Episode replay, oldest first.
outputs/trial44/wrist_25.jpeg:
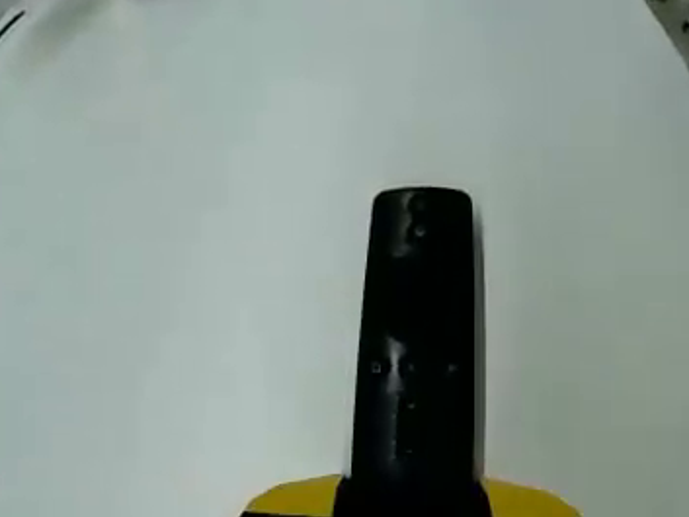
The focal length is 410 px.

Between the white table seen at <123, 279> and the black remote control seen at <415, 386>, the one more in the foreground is the black remote control.
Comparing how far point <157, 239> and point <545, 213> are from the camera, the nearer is point <545, 213>.
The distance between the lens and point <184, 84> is 23.0 cm.
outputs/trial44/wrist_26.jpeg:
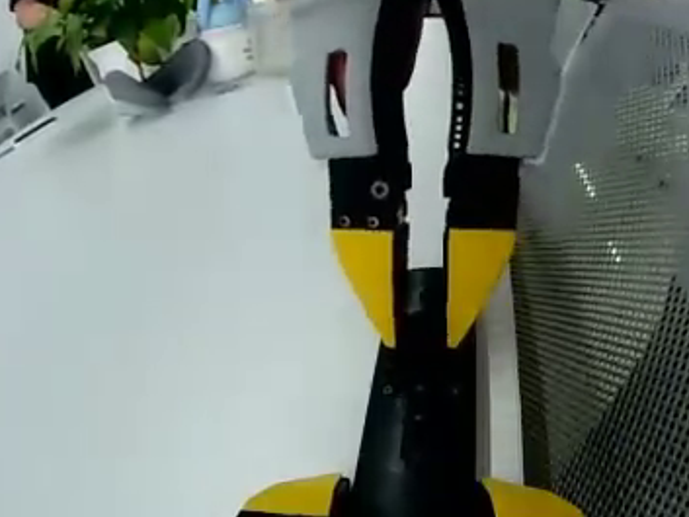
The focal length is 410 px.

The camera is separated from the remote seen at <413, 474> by 11.3 cm.
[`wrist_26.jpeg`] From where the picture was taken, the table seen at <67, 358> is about 18.7 cm away.
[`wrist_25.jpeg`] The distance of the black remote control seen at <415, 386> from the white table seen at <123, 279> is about 14.2 cm.
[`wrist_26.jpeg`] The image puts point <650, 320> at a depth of 13.8 cm.
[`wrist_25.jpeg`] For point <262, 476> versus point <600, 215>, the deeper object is point <600, 215>.
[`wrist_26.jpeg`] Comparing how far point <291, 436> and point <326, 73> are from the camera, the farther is point <291, 436>.
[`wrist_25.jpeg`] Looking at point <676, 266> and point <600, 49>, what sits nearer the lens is point <676, 266>.
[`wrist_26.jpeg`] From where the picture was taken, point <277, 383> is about 16.5 cm away.
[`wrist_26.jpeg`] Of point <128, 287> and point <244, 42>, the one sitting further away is point <244, 42>.
